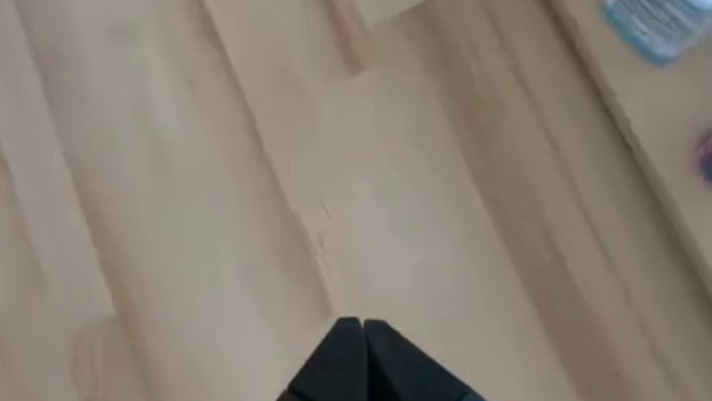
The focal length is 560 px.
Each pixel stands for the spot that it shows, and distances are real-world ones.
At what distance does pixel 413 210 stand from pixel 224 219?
124 mm

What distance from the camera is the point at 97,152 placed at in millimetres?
390

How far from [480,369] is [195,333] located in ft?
0.596

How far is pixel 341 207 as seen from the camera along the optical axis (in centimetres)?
35.8

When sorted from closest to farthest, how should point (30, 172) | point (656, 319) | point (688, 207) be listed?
point (688, 207)
point (656, 319)
point (30, 172)

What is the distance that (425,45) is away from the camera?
0.370 metres

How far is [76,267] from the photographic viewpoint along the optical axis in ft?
1.232

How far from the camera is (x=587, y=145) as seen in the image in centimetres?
34.6

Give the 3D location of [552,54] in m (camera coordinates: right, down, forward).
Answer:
(0.119, -0.089, 0.358)

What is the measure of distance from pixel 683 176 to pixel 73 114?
388 mm

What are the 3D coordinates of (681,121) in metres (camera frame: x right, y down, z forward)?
(0.165, -0.039, 0.298)

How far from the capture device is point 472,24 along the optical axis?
0.368m

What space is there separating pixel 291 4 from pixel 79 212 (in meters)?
0.207

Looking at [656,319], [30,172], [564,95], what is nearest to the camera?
[656,319]

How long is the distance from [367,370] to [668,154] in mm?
270

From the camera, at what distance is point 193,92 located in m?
0.387

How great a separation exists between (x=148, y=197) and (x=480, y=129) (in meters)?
0.224

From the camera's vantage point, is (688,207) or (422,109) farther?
(422,109)

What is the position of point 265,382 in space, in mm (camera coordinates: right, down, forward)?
(-58, 116, 344)

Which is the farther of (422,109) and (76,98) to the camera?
(76,98)

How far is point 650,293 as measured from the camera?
12.85 inches

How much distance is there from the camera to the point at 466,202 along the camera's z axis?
34.8 cm
